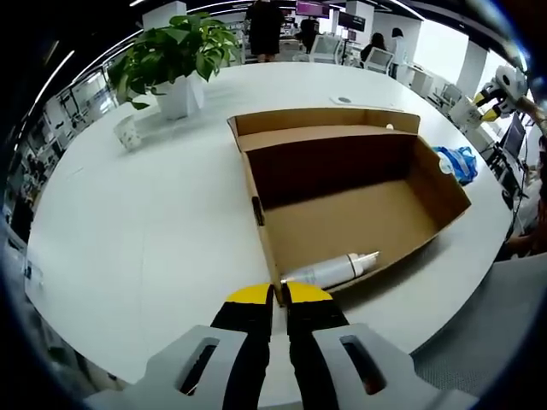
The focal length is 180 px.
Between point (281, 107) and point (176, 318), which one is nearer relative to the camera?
point (176, 318)

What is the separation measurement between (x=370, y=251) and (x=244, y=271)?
0.165 m

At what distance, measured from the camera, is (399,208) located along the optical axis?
25.0 centimetres

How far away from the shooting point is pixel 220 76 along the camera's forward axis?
64.7cm

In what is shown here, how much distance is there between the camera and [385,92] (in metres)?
0.581

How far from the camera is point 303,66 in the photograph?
72.9 cm

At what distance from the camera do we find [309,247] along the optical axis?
0.220 m

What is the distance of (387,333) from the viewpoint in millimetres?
153

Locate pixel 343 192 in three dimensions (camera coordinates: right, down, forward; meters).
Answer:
(0.098, -0.018, 0.266)

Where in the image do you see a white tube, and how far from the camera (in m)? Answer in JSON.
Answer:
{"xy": [330, 271], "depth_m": 0.176}

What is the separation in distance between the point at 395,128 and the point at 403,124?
24mm

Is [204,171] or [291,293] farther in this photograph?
[204,171]

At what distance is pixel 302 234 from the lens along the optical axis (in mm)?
230

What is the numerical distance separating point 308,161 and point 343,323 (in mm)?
192

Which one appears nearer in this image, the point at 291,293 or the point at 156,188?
the point at 291,293

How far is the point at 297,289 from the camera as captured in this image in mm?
97

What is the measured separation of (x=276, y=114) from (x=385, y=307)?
362mm

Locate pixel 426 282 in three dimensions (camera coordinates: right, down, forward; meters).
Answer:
(0.217, 0.116, 0.183)
